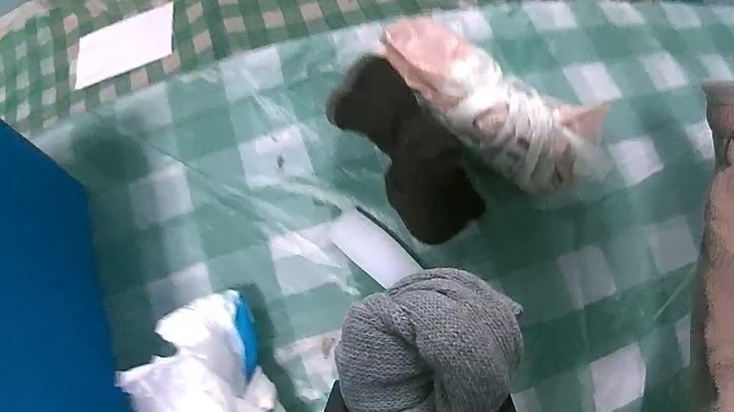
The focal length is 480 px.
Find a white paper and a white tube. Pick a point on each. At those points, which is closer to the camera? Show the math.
White paper: at (124, 44), depth ~ 61.3 cm
White tube: at (372, 254), depth ~ 22.7 cm
Depths: 22.7 < 61.3
Answer: white tube
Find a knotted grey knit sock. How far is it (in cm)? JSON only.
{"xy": [429, 368], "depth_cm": 10.1}
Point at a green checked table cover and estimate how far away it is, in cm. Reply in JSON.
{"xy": [611, 244], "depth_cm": 25.5}
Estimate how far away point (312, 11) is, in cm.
64.7
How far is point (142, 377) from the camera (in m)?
0.167
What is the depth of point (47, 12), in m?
0.588
